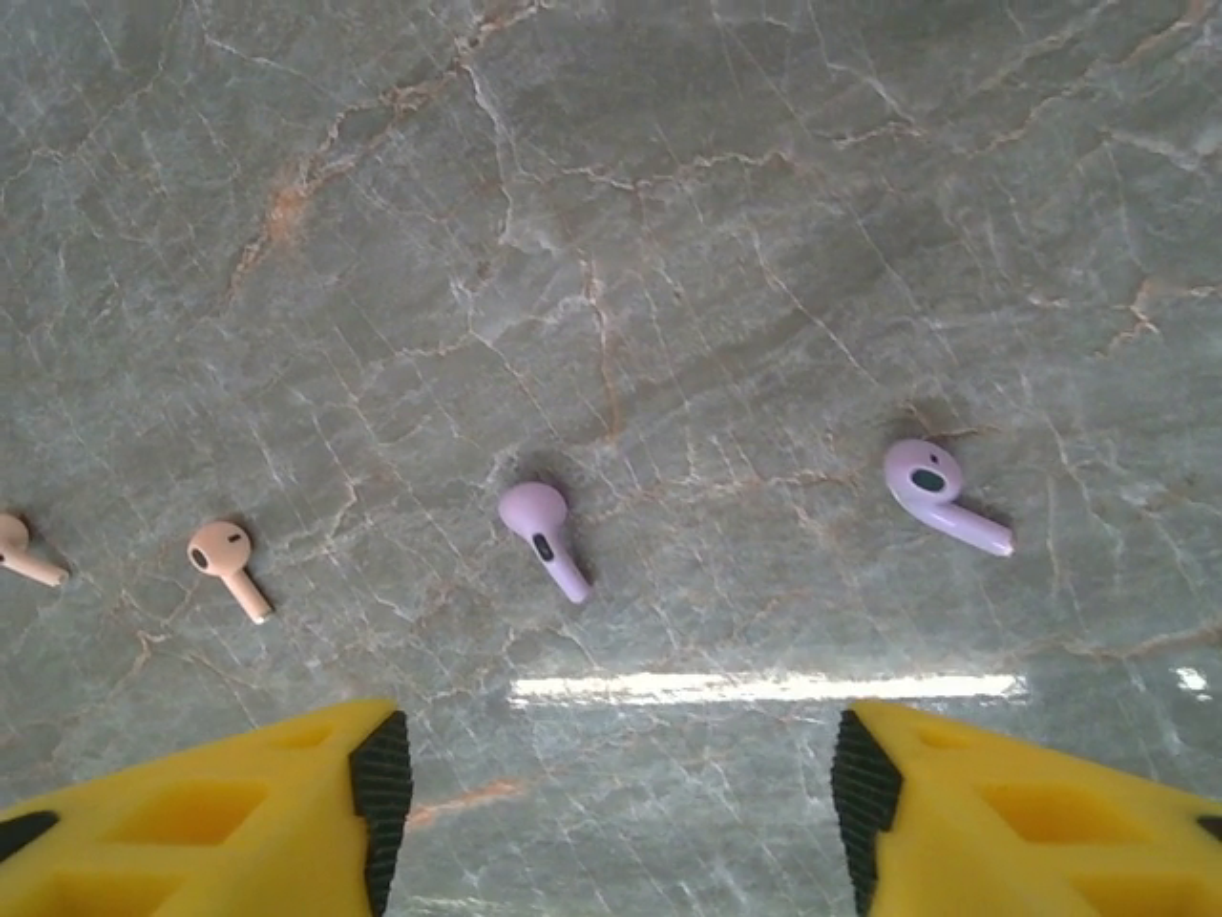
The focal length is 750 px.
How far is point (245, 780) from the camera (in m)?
0.070
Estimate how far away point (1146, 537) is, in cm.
14.9
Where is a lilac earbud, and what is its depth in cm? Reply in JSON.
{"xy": [923, 472], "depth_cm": 14.4}
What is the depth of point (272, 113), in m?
0.183
